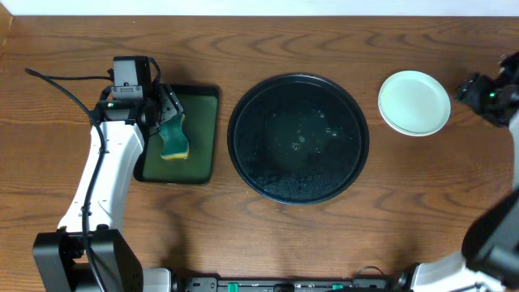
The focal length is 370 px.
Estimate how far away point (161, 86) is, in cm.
72.8
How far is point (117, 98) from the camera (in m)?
0.607
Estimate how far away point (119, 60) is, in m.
0.597
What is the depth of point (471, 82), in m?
0.759
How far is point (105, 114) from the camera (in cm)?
54.8
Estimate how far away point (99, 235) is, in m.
0.413
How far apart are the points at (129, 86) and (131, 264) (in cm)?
29.0
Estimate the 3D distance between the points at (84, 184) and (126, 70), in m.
0.217
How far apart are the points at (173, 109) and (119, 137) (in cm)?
23.0
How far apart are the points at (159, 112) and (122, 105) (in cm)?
14.8
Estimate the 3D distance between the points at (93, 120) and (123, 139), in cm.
6.4
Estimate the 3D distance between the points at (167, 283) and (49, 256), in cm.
29.5
